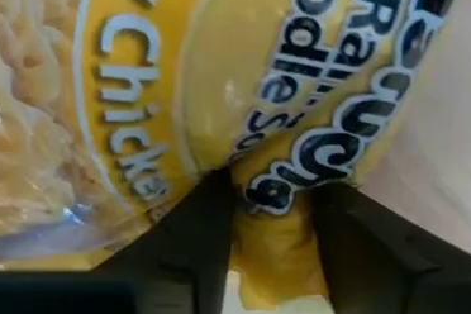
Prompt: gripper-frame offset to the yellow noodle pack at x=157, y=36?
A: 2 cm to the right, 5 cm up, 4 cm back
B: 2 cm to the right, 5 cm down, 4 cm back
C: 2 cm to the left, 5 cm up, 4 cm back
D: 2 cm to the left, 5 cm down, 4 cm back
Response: C

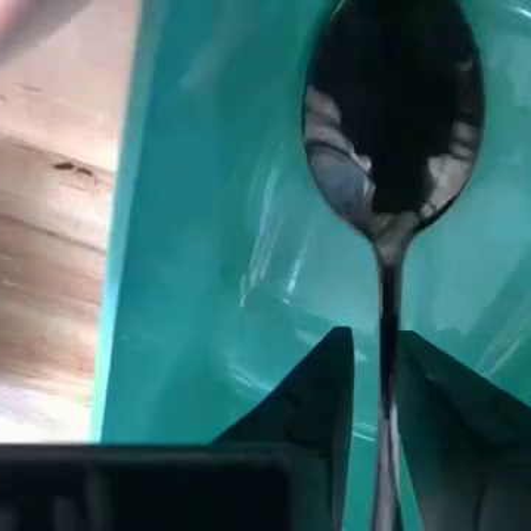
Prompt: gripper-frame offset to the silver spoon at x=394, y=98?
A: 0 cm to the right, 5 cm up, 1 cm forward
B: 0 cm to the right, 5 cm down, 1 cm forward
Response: A

